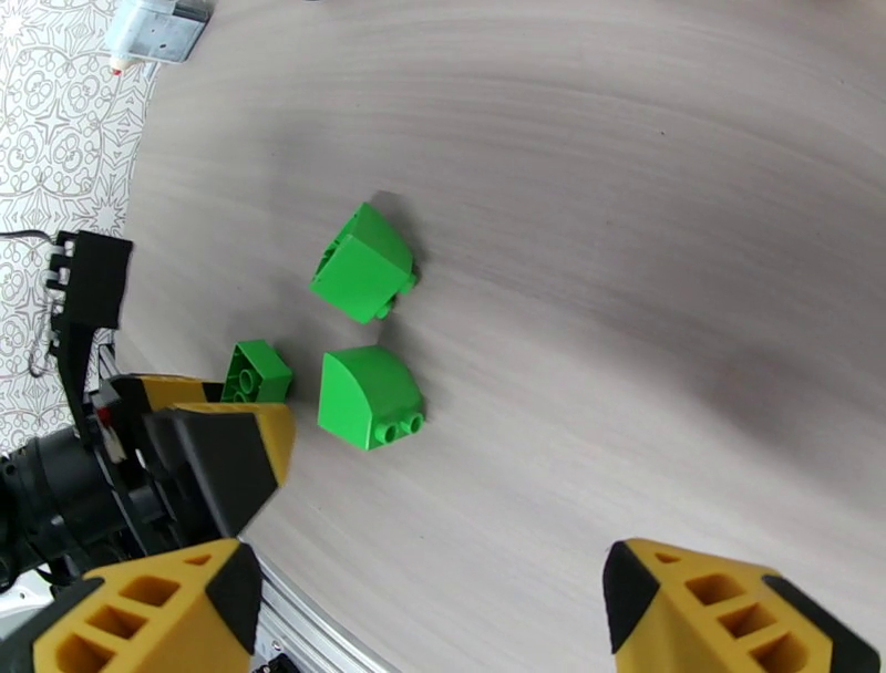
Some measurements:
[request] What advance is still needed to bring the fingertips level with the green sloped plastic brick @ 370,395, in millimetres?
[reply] 86 mm
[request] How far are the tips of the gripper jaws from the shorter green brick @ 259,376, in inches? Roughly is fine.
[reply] 7 in
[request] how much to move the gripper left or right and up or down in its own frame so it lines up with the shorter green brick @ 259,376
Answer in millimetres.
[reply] left by 96 mm / down by 38 mm
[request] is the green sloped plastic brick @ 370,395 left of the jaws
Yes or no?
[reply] yes
